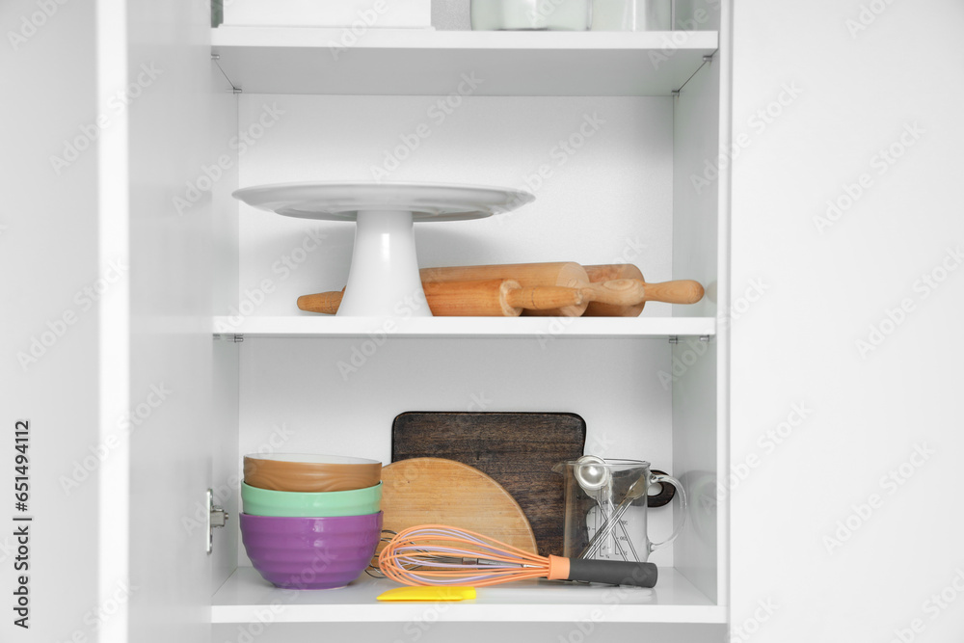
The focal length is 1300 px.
From end to end, how long is the white cake stand at (x=384, y=231)? No need to be exact.
0.3 metres
what is distance between the purple ceramic bowl at (x=310, y=549) and the white cake stand at (x=384, y=231)
Options: 0.2 metres | 0.3 metres
0.3 metres
Work out how far the mint green bowl at (x=310, y=502) is from the camera's viewpoint.
Options: 1.3 metres | 0.7 metres | 2.4 metres
1.3 metres
